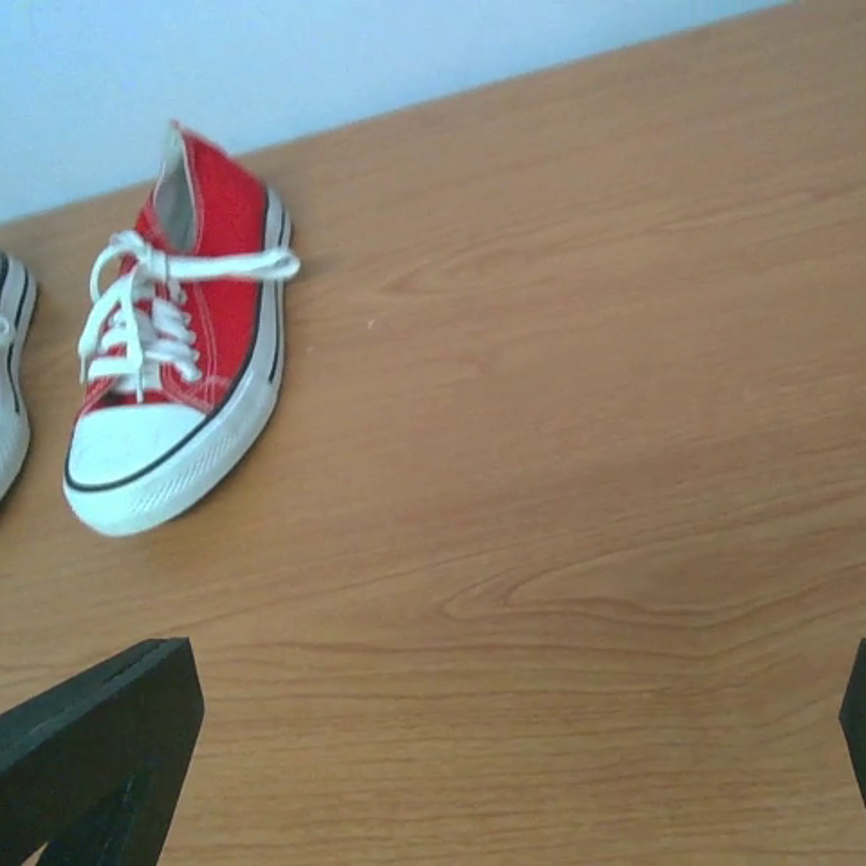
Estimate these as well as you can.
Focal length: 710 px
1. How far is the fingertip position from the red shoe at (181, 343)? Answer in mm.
311
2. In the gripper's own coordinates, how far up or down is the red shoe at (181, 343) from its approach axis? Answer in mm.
40 down
